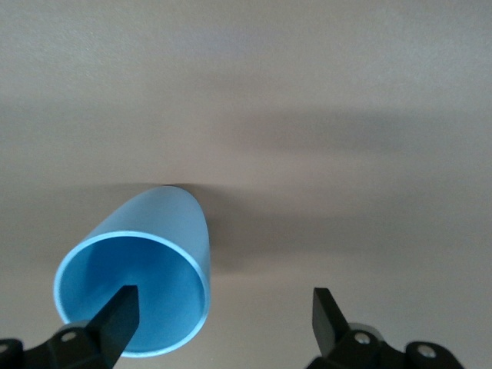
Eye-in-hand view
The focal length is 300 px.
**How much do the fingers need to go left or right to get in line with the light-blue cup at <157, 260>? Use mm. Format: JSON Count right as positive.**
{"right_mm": -60}

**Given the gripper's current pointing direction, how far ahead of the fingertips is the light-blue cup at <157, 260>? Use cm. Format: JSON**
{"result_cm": 7.1}

